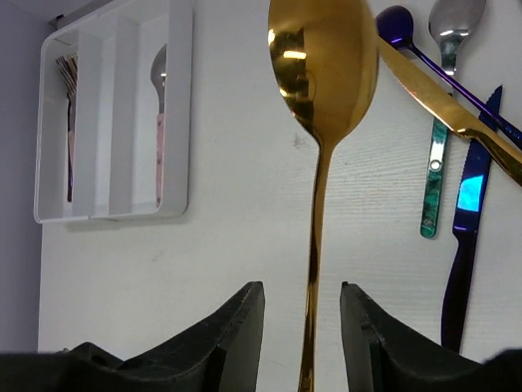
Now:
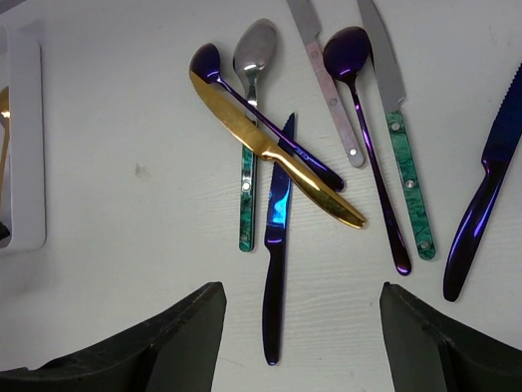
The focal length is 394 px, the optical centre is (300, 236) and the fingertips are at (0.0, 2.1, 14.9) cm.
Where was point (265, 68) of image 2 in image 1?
[470, 33]
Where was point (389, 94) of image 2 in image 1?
out of view
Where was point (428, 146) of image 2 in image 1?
out of view
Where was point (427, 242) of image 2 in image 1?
out of view
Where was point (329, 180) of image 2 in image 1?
out of view
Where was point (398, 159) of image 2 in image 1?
out of view
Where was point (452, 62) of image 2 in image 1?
out of view
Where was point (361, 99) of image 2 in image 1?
out of view
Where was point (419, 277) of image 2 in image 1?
out of view
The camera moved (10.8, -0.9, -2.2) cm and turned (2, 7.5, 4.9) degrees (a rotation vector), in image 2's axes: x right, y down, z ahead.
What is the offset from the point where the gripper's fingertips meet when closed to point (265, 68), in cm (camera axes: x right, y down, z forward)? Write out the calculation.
Match in image 1: (470, 33)
Lens distortion: small
Without the rotation = (470, 33) rotated by (-2, -7.5, -4.9) degrees = (394, 47)
Parallax in x = 394 - 265 = 129 px
Pixels from centre = 394 - 300 = 94 px
Depth = (focal length * move right - pixels from centre * move ahead) / parallax = (394 * 10.8 - 94 * (-2.2)) / 129 = (4255.2 - (-206.8)) / 129 = 4462 / 129 = 34.6 cm
Right of the camera = (x - centre x) * depth / focal length = (265 - 300) * 34.6 / 394 = -3.1 cm
Down from the camera = (y - centre y) * depth / focal length = (68 - 236) * 34.6 / 394 = -14.8 cm
Offset = (right, down, depth) - fingertips = (-3.1, -14.8, 34.6) - (0.0, 2.1, 14.9) = (-3.1, -16.9, 19.7) cm
Between the fingers? no
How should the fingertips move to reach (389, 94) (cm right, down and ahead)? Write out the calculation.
Match in image 1: out of view, so can't triangulate
Depth by eye: about 30.3 cm
Right of the camera = (x - centre x) * depth / focal length = (389 - 300) * 30.3 / 394 = 6.8 cm
Down from the camera = (y - centre y) * depth / focal length = (94 - 236) * 30.3 / 394 = -10.9 cm
Offset = (right, down, depth) - fingertips = (6.8, -10.9, 30.3) - (0.0, 2.1, 14.9) = (6.8, -13.0, 15.4) cm
Between the fingers? no
